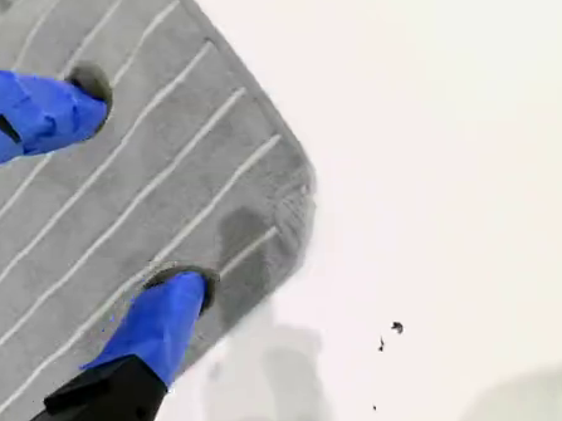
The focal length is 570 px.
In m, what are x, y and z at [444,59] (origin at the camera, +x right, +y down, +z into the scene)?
(0.053, -0.049, 0.191)

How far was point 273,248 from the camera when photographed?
20.7 centimetres

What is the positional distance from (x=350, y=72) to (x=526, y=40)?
5.5 centimetres

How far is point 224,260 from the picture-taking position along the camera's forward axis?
0.211m

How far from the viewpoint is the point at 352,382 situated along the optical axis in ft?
0.640

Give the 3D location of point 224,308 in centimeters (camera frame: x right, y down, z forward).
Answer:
(-2.1, 3.7, 21.4)

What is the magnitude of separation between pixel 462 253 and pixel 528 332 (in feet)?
0.097

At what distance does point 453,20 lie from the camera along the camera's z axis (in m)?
0.190

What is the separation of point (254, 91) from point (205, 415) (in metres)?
0.125

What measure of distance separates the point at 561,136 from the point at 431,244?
4.9 centimetres

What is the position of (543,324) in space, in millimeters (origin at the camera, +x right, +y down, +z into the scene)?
(78, 34, 175)

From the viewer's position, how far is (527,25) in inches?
7.15

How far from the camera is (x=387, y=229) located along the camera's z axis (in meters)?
0.194

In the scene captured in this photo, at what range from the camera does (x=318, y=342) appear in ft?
0.658

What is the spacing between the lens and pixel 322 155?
205 millimetres

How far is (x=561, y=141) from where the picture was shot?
0.579 ft

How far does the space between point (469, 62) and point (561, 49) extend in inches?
1.00

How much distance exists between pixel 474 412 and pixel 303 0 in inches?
5.97
